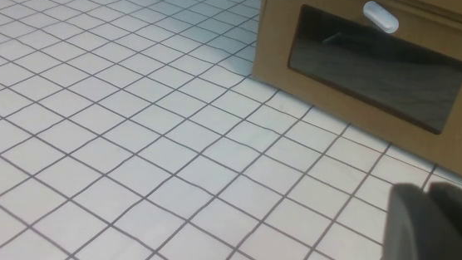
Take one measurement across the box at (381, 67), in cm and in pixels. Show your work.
Real size: about 13.5 cm
Edges: (360, 127), (404, 5)
Size in the image = sqrt((404 - 360)^2 + (127 - 5)^2) = 130 px
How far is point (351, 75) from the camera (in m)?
0.524
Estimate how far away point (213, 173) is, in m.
0.467
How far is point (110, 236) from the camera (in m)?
0.395
